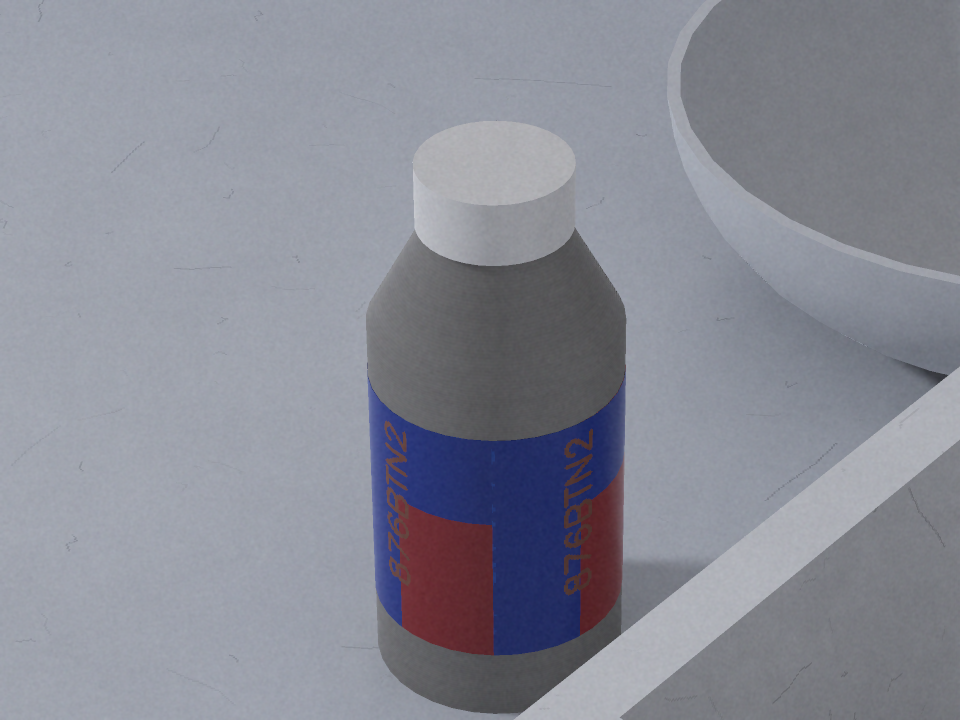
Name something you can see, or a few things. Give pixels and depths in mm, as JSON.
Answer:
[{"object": "bottle", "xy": [496, 427], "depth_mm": 605}]

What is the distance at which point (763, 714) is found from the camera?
0.496 meters

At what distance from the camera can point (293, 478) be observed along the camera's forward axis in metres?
0.709

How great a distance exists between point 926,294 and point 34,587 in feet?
0.639

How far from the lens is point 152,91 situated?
2.781 feet

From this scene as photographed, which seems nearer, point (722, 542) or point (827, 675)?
point (827, 675)

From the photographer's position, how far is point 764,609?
484 mm

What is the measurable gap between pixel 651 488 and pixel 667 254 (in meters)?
0.093

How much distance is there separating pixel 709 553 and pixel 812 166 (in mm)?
139

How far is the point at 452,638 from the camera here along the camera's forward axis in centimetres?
63.5

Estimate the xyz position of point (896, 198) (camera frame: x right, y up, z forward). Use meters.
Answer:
(0.101, 0.039, 0.791)

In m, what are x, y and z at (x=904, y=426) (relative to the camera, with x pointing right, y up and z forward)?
(0.067, -0.011, 0.518)

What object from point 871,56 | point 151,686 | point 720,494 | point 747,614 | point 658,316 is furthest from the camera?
point 871,56

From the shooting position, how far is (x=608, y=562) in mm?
639

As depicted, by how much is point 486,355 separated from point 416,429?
2.2 centimetres

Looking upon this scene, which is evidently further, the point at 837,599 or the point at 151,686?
the point at 151,686

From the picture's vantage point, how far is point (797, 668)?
50.0 centimetres

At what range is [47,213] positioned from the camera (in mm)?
799
